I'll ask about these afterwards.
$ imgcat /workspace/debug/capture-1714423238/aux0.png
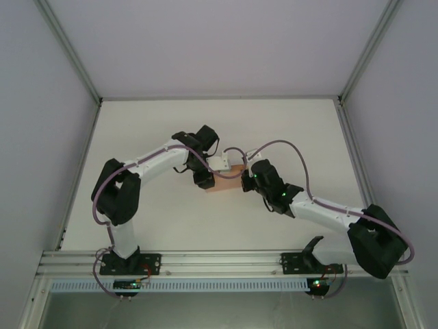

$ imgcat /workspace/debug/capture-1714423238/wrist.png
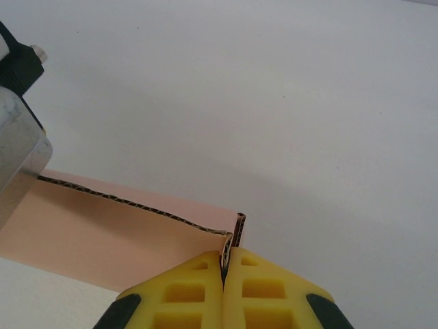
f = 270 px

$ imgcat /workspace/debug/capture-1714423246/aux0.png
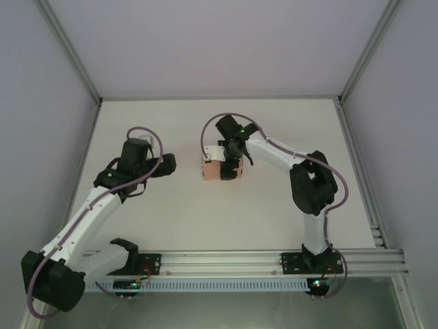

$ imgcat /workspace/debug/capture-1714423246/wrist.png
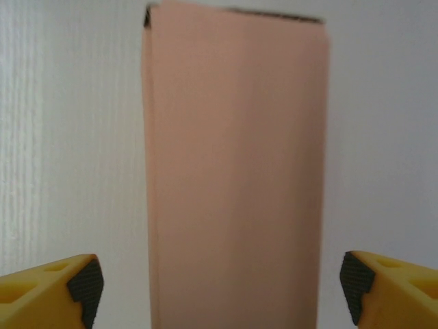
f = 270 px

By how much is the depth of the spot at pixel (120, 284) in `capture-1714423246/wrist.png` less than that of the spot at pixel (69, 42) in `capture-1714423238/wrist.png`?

19.6cm

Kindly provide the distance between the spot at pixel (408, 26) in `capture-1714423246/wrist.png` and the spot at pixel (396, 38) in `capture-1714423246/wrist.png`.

About 1.1cm

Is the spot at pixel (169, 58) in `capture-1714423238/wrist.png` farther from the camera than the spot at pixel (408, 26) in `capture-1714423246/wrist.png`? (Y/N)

Y

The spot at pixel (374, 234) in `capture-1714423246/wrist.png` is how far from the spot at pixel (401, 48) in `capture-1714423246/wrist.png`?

About 12.5cm

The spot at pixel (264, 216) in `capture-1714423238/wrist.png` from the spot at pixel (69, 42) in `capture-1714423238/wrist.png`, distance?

About 34.3cm

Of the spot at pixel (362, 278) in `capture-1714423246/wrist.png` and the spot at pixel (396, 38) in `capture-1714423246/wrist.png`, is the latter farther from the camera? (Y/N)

Y

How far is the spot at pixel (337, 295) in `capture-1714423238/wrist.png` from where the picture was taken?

About 18.4cm

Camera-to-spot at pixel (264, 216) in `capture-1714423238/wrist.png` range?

About 21.6cm

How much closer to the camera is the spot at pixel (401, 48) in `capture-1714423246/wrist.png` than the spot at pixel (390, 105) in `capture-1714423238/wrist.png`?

9.8cm

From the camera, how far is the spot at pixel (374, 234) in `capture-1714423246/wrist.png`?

About 18.4cm

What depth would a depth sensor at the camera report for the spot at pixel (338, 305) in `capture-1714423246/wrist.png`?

About 18.7cm

